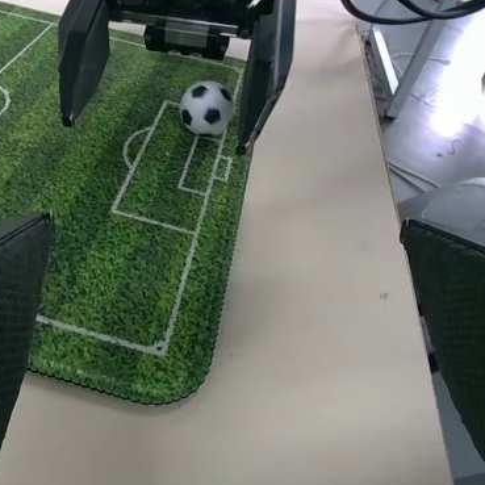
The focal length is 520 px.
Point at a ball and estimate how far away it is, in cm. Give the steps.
Position in the image: (207, 105)
Opposite edges: (206, 80), (206, 136)
Size in the image = 136 − 80 = 56 px
True size ≈ 2.2 cm
Depth = focal length × true size / size in the image = 520 × 2.2 / 56 = 20.4 cm
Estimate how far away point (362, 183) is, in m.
0.221
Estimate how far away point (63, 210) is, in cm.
17.3
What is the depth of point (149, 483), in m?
0.119
